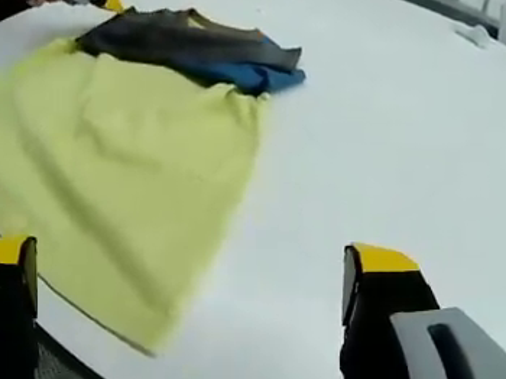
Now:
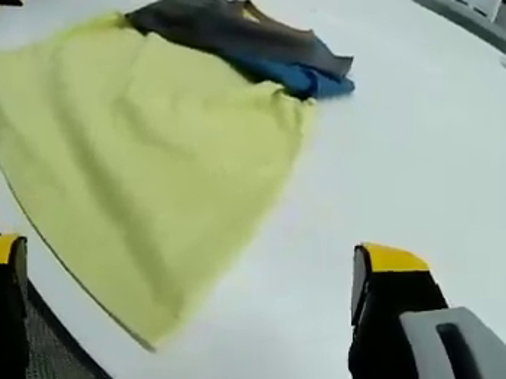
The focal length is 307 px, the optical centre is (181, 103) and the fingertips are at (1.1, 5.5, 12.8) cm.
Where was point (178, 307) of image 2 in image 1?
[168, 310]
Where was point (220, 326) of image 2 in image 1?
[211, 325]
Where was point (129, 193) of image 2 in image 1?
[101, 209]
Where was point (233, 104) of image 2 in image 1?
[189, 111]
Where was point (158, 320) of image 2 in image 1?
[150, 325]
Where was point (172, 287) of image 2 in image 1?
[161, 292]
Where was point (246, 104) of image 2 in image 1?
[201, 109]
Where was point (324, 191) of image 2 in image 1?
[290, 180]
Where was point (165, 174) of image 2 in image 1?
[133, 186]
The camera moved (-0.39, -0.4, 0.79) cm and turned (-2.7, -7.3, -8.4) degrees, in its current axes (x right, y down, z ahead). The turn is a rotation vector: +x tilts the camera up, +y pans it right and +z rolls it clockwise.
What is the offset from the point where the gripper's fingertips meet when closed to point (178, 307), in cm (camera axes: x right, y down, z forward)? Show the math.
Match in image 1: (168, 310)
Lens distortion: noticeable, but triangulation still works here
Corrected for the turn = (168, 310) rotated by (2.7, 7.3, 8.4) degrees = (179, 288)
Parallax in y = 288 − 307 = -19 px
Pixels from centre = 288 − 103 = 185 px
Depth = (focal length × move down − pixels from centre × move ahead) ÷ parallax = (307 × (-0.4) − 185 × 0.79) ÷ (-19) = (-122.8 − 146.15) ÷ (-19) = -268.95 ÷ (-19) = 14.2 cm
Right of the camera ≈ -0.2 cm
Down from the camera ≈ 11.2 cm
Offset = (right, down, depth) − fingertips = (-0.2, 11.2, 14.2) − (1.1, 5.5, 12.8) = (-1.3, 5.7, 1.4) cm
Would closing now pinch that exact spot? no
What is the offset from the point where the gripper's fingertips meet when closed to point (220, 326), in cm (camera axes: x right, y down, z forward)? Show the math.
Match in image 1: (211, 325)
Lens distortion: too large to triangulate
Estimated depth ≈ 13.8 cm
Right of the camera ≈ 2.2 cm
Down from the camera ≈ 12.5 cm
Offset = (right, down, depth) − fingertips = (2.2, 12.5, 13.8) − (1.1, 5.5, 12.8) = (1.1, 7.0, 1.0) cm
Would closing now pinch that exact spot? no
